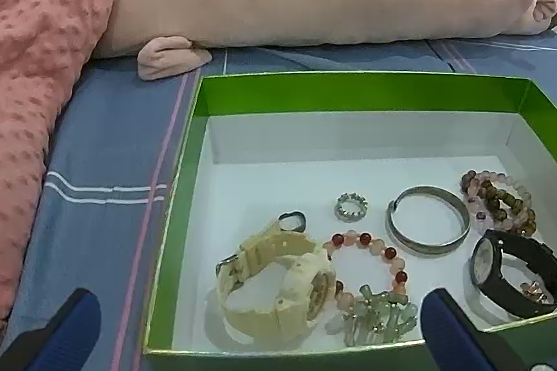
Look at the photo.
Planning a pinch grasp on the cream watch seen at column 307, row 288: how wide is it?
a. 4.5 centimetres b. 12.3 centimetres c. 8.8 centimetres d. 6.3 centimetres
Answer: d
Distance between the cream watch seen at column 307, row 288 and the black watch seen at column 528, row 303 please
a. 2.1 centimetres b. 7.2 centimetres c. 13.5 centimetres d. 3.9 centimetres
Answer: c
